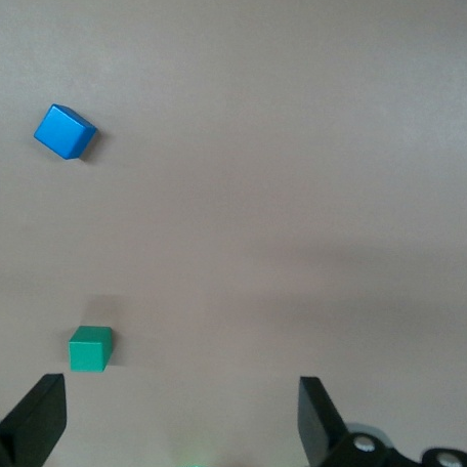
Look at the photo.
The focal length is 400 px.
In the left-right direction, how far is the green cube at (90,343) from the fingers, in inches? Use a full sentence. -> The lateral move that lines the hand up with the green cube at (90,343) is 6.4 in to the left.
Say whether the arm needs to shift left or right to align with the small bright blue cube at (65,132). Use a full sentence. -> For alignment with the small bright blue cube at (65,132), the direction of travel is left.
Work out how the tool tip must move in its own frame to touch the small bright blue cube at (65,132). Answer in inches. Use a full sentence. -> It's 6.6 in to the left, 6.2 in up and 13.6 in forward.
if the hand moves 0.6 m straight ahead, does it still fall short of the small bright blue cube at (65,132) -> no
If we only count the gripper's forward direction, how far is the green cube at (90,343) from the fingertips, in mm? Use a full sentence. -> In the pointing direction, the distance still to close between the jaws and the green cube at (90,343) is 396 mm.
